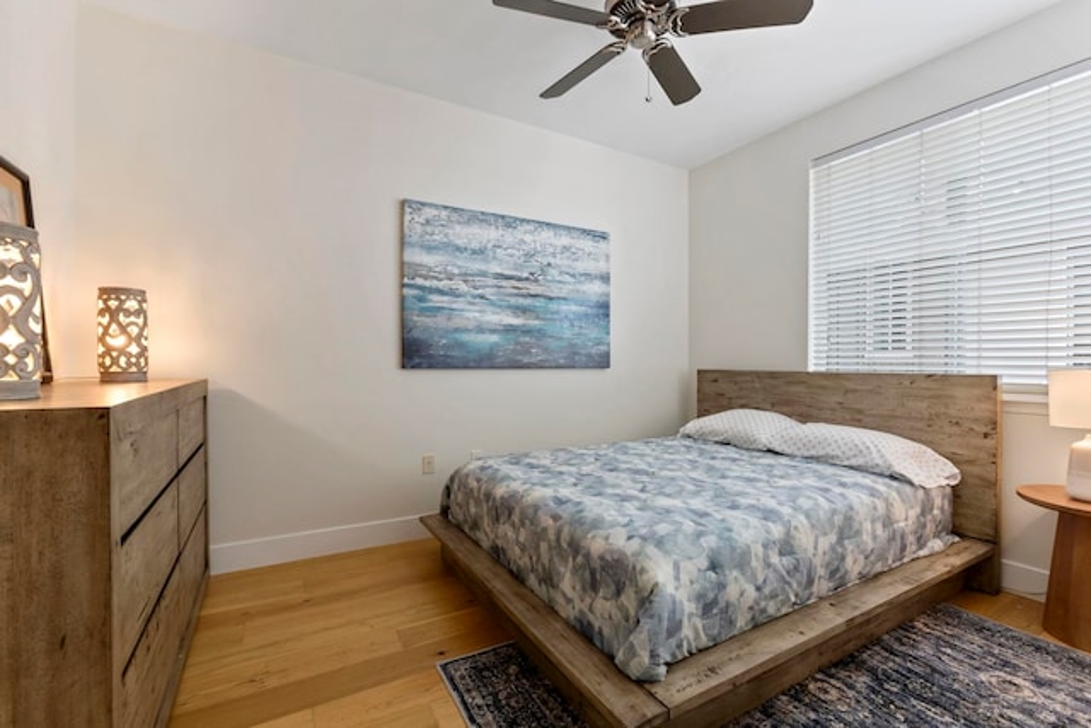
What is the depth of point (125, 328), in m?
1.954
